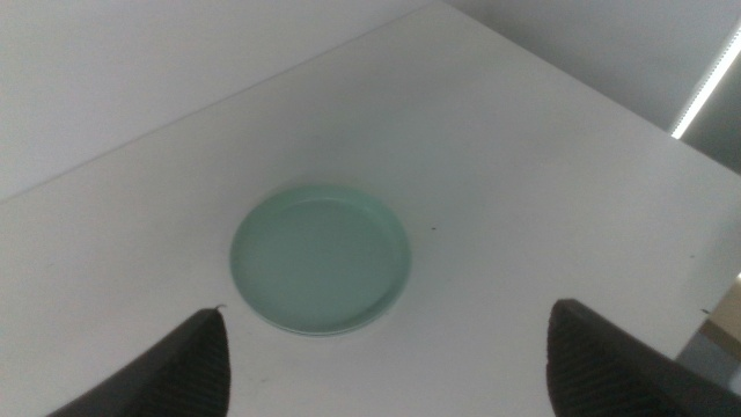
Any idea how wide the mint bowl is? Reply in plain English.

To fit around the mint bowl, the fingers should spread 187 mm.

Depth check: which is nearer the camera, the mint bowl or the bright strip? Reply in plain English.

Comparing the mint bowl with the bright strip, the nearer to the camera is the mint bowl.

